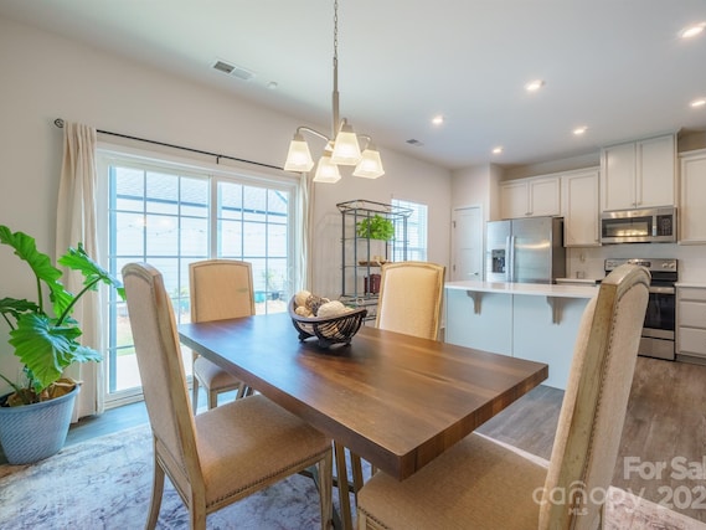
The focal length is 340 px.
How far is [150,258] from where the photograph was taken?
110 inches

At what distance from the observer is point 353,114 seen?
3.59 metres

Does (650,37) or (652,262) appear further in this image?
(652,262)

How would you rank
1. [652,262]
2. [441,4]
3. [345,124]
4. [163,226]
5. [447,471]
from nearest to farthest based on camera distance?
[447,471], [345,124], [441,4], [163,226], [652,262]

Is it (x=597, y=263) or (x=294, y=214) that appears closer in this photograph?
(x=294, y=214)

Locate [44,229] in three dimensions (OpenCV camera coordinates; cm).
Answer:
(-211, -25, 232)

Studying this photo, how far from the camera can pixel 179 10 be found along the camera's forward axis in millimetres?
2074

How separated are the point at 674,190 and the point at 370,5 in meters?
4.20

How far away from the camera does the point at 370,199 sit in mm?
4440

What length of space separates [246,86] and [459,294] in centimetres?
285

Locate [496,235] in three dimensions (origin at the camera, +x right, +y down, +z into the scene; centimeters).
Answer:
(219, -45, 513)

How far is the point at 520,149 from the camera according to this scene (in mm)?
4685

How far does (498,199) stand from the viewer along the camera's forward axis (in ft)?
18.1

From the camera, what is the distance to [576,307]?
2.76 metres

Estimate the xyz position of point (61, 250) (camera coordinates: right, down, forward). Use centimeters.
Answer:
(-199, -10, 232)

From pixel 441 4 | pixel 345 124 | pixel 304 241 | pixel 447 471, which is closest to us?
pixel 447 471

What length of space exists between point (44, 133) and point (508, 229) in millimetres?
5169

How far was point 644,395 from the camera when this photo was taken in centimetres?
286

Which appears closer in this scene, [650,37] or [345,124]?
[345,124]

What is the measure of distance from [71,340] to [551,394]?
11.4 ft

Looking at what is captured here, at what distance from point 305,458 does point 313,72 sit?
2750 millimetres

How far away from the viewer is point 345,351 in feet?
4.68

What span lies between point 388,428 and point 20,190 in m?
2.84
